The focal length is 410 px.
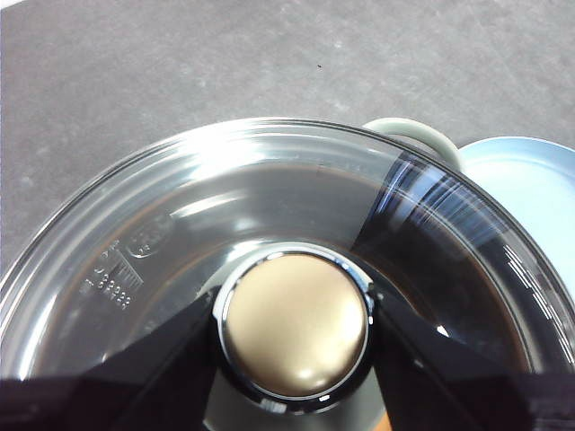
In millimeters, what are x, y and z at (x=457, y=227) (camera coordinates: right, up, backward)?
(81, -6, -201)

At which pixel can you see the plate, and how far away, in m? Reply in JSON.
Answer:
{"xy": [530, 180], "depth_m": 0.373}

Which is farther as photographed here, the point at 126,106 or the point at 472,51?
the point at 472,51

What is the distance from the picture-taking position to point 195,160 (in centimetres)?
20.7

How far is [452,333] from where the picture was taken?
0.682ft

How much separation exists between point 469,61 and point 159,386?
1.552 feet

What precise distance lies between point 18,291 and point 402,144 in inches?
7.37

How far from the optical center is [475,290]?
20.1 cm

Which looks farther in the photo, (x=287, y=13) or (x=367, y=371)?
(x=287, y=13)

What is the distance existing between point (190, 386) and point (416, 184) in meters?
0.147

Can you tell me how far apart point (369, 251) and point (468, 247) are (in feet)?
0.159

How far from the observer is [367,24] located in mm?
475

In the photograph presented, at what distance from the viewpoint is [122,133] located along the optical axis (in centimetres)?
38.6

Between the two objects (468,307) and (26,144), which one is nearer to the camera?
(468,307)

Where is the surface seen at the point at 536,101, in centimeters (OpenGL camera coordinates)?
(25.2, 11.9, -42.5)

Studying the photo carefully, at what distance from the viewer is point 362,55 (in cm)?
45.0

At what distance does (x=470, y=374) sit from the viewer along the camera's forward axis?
0.254 ft

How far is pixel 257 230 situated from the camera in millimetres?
219
